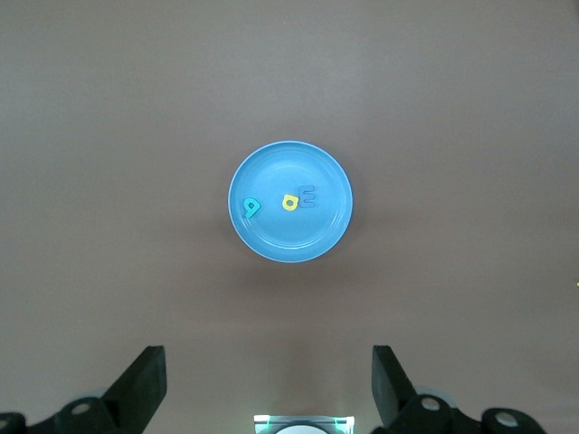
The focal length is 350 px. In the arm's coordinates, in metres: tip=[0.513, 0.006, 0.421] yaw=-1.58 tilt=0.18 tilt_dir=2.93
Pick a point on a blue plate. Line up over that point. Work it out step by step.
Blue plate: pixel (290, 190)
Spot straight below the gripper: (294, 191)
Error right in the picture: about -0.007 m
Error up in the picture: about 0.002 m
Picture right, in the arm's axes = (cos(yaw), sin(yaw)) = (cos(-1.58), sin(-1.58)) = (-0.009, -1.000)
Picture up, in the arm's axes = (-sin(yaw), cos(yaw)) = (1.000, -0.009)
Move = error right * picture right + error up * picture up = -0.007 * (-0.009, -1.000) + 0.002 * (1.000, -0.009) = (0.002, 0.007) m
Goal = tip + move = (0.513, 0.006) + (0.002, 0.007) = (0.515, 0.013) m
Length of the move = sqrt(0.002^2 + 0.007^2) = 0.007 m
Lined up before moving (within 0.02 m)? 0.007 < 0.02, so yes
